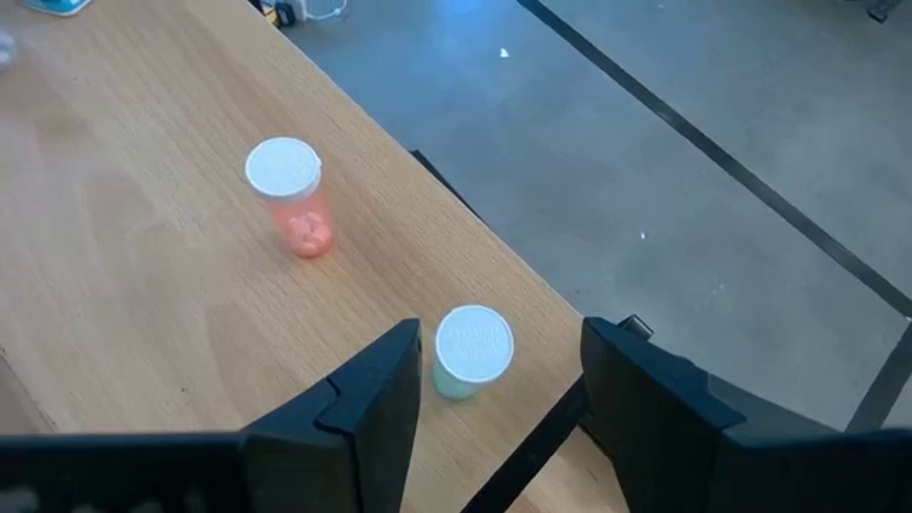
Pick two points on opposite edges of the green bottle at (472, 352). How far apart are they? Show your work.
True size ≈ 2.6 cm
Endpoints: (433, 352), (513, 352)
Size in the image = 513 − 433 = 80 px
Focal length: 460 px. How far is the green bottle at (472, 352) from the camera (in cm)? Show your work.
Distance from the camera = focal length × true size ÷ size in the image = 460 × 2.6 ÷ 80 = 14.9 cm
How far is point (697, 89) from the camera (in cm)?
175.9
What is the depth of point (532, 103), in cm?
161.3
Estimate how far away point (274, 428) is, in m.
0.058
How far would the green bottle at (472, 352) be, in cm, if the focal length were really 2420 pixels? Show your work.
Distance from the camera = focal length × true size ÷ size in the image = 2420 × 2.6 ÷ 80 = 78.7 cm
